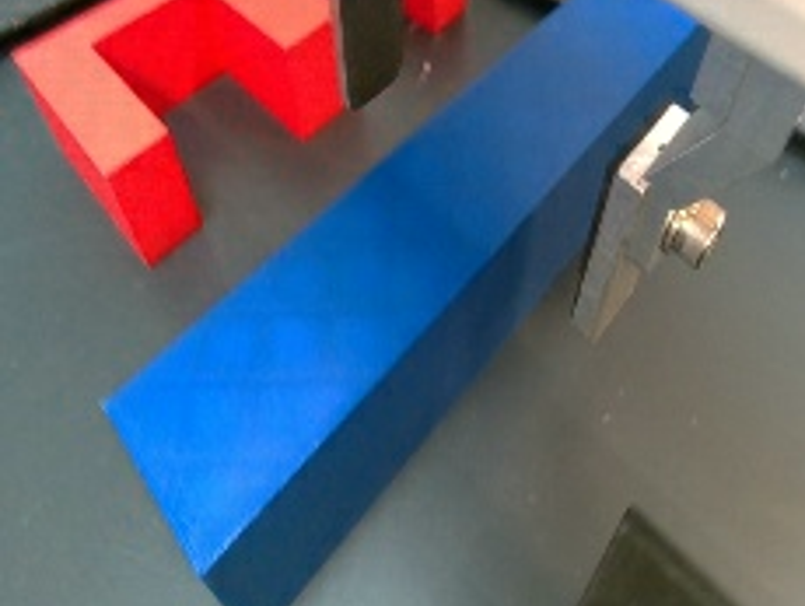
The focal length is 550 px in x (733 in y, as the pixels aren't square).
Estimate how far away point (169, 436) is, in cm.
10.6
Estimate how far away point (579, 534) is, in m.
0.134
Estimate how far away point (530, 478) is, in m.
0.141
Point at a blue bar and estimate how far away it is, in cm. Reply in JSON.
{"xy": [278, 418], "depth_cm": 10.8}
